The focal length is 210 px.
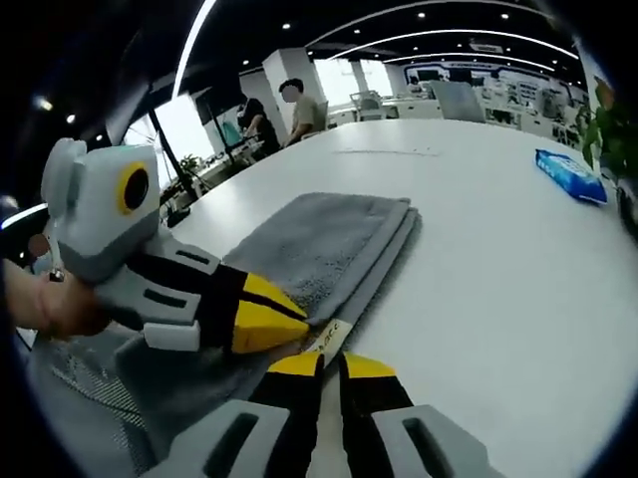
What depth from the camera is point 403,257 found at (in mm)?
172

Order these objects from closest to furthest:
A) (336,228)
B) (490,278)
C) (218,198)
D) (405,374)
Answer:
(405,374)
(490,278)
(336,228)
(218,198)

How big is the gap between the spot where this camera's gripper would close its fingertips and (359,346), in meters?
0.011

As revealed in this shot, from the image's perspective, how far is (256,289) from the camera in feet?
0.412

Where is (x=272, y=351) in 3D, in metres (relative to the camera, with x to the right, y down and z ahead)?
(-0.035, 0.062, 0.122)

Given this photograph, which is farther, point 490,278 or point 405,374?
point 490,278

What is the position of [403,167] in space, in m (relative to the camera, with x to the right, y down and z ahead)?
(0.134, -0.151, 0.328)

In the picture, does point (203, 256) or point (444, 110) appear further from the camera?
point (444, 110)

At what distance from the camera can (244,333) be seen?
0.099 metres

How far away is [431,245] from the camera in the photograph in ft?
0.563

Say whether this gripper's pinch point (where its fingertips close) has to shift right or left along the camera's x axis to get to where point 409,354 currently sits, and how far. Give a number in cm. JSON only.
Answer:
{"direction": "right", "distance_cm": 3.9}

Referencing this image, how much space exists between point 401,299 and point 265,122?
2771 mm

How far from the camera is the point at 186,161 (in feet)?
7.565

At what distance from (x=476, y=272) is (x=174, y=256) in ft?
0.718

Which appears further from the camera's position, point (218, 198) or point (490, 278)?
point (218, 198)

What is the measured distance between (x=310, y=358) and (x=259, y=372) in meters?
0.047

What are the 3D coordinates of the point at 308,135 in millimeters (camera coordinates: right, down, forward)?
(-177, -1173, 1846)

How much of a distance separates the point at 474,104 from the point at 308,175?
165.4 cm

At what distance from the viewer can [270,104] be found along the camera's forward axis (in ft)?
12.579

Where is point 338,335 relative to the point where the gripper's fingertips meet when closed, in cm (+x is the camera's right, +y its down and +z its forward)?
(-0.4, -0.5, -0.4)

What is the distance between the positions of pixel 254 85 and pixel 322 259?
5.387 metres

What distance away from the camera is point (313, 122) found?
5.953 feet

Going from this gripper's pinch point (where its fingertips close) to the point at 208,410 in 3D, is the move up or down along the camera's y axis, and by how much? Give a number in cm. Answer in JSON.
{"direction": "down", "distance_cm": 5.0}

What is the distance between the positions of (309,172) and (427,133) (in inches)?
15.03

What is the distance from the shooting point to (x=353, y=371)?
0.084 m

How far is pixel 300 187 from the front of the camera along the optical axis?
15.05 inches

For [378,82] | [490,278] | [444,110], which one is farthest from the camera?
[378,82]
